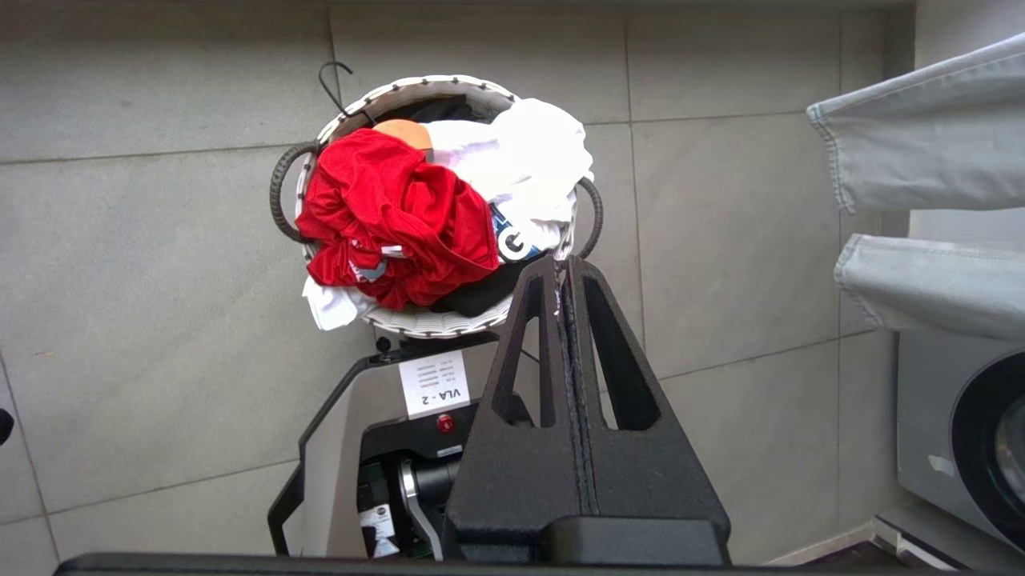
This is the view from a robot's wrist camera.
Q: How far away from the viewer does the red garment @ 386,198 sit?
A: 60.8 cm.
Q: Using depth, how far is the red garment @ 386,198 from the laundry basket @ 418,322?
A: 23.2 cm.
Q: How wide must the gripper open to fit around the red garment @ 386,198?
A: 25.7 cm.
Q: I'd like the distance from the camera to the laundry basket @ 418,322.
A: 78.1 cm.
